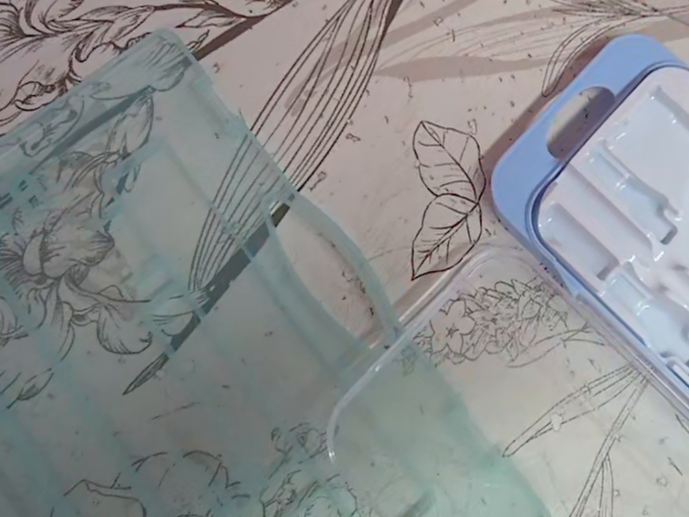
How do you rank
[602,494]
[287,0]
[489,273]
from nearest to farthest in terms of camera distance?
[602,494] → [489,273] → [287,0]

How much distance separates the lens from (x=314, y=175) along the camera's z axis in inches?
12.09

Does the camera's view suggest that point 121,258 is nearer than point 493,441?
No

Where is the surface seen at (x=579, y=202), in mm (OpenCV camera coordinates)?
(96, -21, 265)

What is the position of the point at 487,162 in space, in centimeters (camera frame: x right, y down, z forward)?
(6.3, -4.0, 29.3)

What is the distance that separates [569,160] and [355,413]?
5.12 inches

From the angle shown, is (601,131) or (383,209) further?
(383,209)

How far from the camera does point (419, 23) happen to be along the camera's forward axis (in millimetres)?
314

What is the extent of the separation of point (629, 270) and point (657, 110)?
2.54 inches

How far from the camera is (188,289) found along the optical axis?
30.6cm

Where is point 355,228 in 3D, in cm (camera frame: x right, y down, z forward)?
(0.7, -1.2, 29.8)

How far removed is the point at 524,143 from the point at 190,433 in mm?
171

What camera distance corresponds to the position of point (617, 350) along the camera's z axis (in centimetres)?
26.4

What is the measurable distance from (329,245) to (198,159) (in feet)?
0.221

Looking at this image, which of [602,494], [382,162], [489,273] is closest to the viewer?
[602,494]

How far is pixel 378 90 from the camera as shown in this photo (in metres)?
0.311

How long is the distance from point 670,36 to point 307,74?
168 mm

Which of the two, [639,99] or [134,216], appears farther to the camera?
[134,216]

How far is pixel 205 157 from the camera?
31.8 centimetres

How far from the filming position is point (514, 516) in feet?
0.850

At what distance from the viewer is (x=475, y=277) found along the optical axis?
0.929 ft

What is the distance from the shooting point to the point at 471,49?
307mm

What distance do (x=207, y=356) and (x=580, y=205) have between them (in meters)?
0.160
